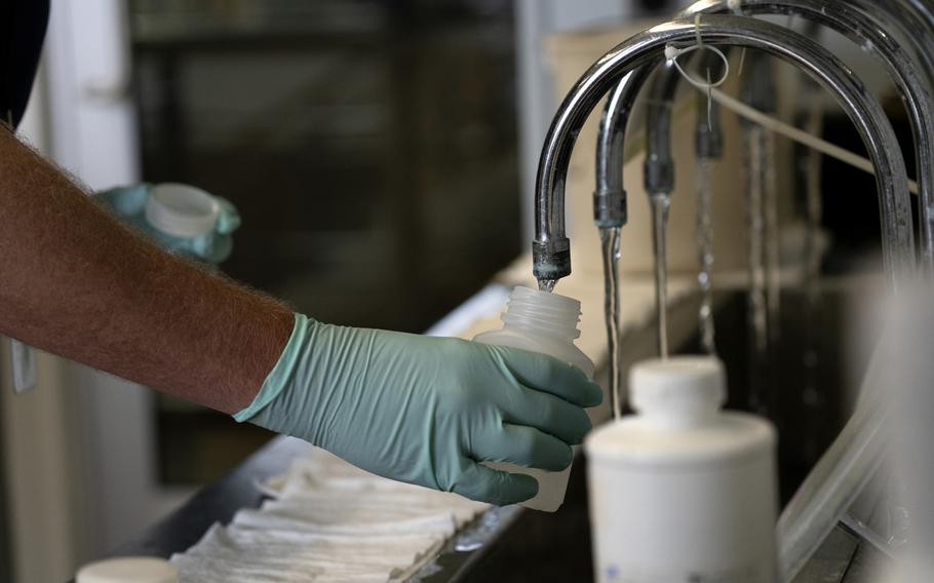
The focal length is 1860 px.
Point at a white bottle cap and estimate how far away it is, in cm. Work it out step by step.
Position in the image: (677, 386)
Opposite edges: (629, 389), (725, 383)
Apparent size = √((725 - 629)² + (389 - 383)²) = 96 px
Physical size ≈ 4.3 cm
Distance = focal length · physical size / apparent size = 1860 · 4.3 / 96 = 83.3 cm
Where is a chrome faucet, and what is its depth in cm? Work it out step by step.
Position in the image: (717, 34)
Opposite edges: (548, 132), (890, 126)
Apparent size = √((890 - 548)² + (132 - 126)²) = 342 px
Physical size ≈ 18.4 cm
Distance = focal length · physical size / apparent size = 1860 · 18.4 / 342 = 100.1 cm
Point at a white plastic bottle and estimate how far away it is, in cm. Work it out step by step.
Position in the image: (549, 339)
Opposite edges: (539, 292), (547, 511)
Apparent size = √((547 - 539)² + (511 - 292)²) = 219 px
Physical size ≈ 12.4 cm
Distance = focal length · physical size / apparent size = 1860 · 12.4 / 219 = 105.3 cm
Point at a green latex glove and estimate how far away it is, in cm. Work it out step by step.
Position in the image: (428, 406)
Opposite edges: (265, 382), (588, 428)
Apparent size = √((588 - 265)² + (428 - 382)²) = 326 px
Physical size ≈ 19.5 cm
Distance = focal length · physical size / apparent size = 1860 · 19.5 / 326 = 111.3 cm
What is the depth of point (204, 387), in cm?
112.5
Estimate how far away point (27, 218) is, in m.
1.087
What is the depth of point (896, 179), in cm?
101.6
